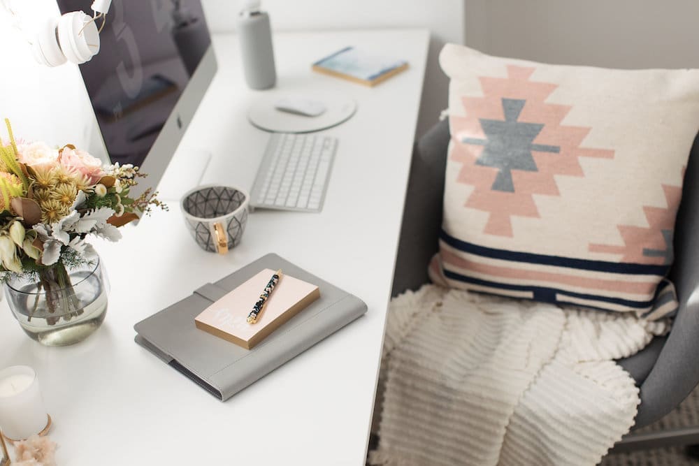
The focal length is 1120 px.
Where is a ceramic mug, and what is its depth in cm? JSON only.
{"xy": [216, 216], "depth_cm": 164.6}
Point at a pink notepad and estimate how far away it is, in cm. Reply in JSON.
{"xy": [243, 302], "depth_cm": 144.6}
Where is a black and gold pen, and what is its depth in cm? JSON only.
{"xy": [263, 298], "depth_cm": 143.7}
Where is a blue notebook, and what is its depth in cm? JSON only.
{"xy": [359, 66], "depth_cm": 217.4}
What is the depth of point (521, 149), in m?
1.719
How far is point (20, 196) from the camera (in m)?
1.300
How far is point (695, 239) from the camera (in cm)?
167.8
